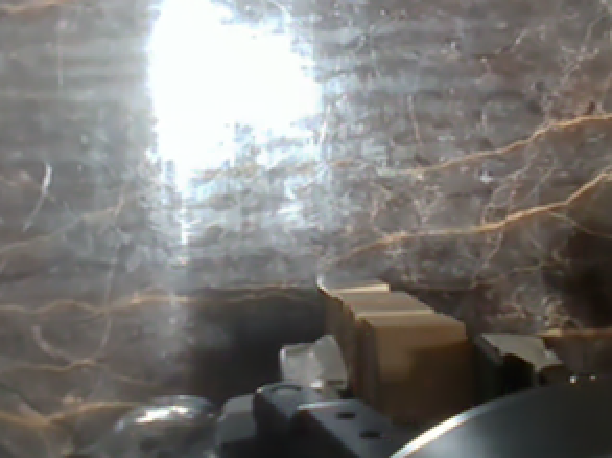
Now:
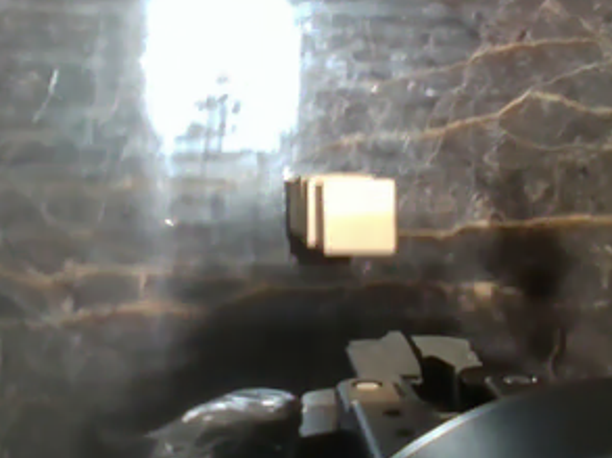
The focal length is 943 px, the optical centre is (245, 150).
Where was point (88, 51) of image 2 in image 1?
[86, 143]
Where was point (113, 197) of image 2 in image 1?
[119, 317]
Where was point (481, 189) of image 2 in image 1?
[551, 291]
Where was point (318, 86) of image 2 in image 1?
[354, 175]
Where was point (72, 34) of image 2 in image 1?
[66, 124]
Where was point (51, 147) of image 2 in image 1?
[45, 259]
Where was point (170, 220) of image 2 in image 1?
[186, 342]
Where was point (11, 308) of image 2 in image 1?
[2, 455]
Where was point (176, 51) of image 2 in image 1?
[188, 140]
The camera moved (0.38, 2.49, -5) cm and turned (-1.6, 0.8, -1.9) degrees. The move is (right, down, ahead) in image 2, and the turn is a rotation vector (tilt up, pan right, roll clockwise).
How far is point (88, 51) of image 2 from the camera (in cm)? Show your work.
Same point in image 1: (86, 143)
Lens distortion: small
Without the rotation = (86, 143) rotated by (1.6, -0.8, 1.9) degrees = (73, 111)
Disparity in y = 111 - 51 = 60 px
Pixels from centre = 111 - 150 = -39 px
Depth = (focal length · move down - pixels from centre · move ahead) / disparity = (943 · 2.49 - (-39) · (-5)) / 60 = (2348.07 - 195) / 60 = 2153.07 / 60 = 35.9 cm
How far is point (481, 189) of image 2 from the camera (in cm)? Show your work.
Same point in image 1: (551, 291)
Lens distortion: small
Without the rotation = (551, 291) rotated by (1.6, -0.8, 1.9) degrees = (531, 273)
Disparity in y = 273 - 189 = 84 px
Pixels from centre = 273 - 150 = 123 px
Depth = (focal length · move down - pixels from centre · move ahead) / disparity = (943 · 2.49 - 123 · (-5)) / 84 = (2348.07 - (-615)) / 84 = 2963.07 / 84 = 35.3 cm
